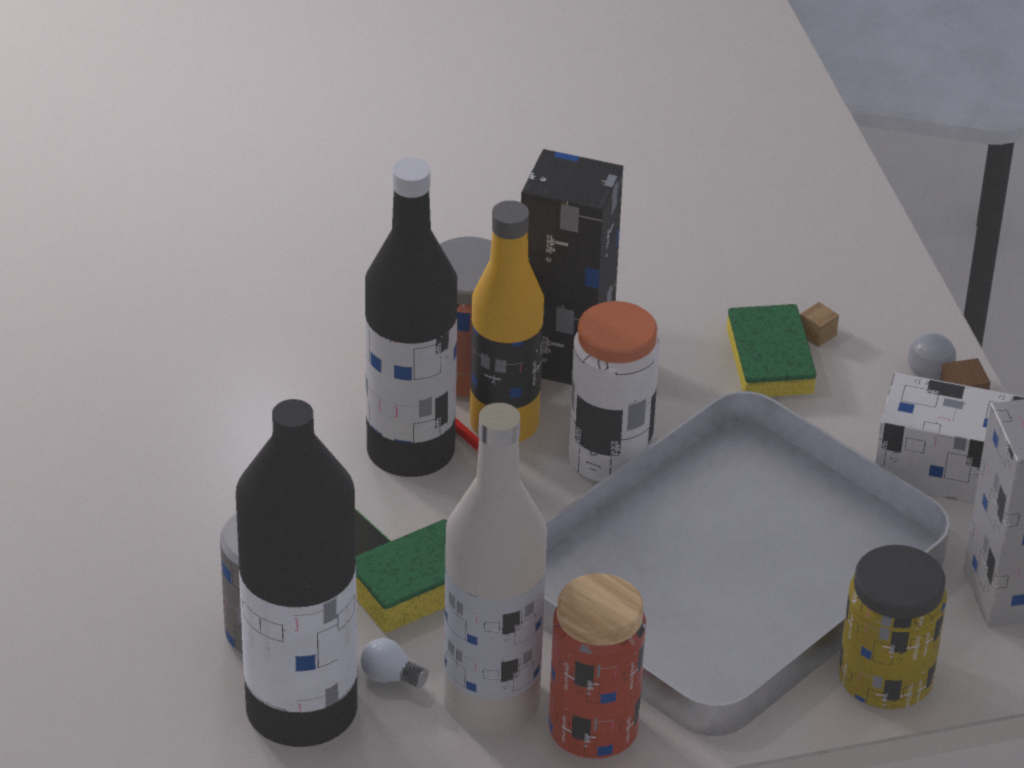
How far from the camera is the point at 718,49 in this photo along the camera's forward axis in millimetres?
3216

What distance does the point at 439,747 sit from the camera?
2.523m

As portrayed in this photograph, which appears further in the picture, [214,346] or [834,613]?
[214,346]

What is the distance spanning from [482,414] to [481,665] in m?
0.228

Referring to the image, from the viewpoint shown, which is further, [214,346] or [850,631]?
[214,346]

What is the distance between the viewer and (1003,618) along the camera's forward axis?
262.7 cm

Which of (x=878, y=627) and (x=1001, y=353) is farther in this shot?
(x=1001, y=353)

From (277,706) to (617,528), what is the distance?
1.194 feet

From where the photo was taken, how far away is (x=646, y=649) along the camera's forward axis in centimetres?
260.1

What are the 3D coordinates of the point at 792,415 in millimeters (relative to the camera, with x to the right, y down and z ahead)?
(239, 27, 2768)

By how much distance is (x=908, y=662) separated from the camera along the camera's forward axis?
8.272 ft

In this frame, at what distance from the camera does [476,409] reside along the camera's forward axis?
2.773 meters

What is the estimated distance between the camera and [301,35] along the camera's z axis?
3218 millimetres

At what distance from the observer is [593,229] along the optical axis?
2.717 meters

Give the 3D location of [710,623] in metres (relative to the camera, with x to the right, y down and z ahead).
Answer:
(0.160, 0.194, 2.625)

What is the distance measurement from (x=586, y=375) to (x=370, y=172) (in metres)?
0.472

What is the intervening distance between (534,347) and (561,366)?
0.359 ft
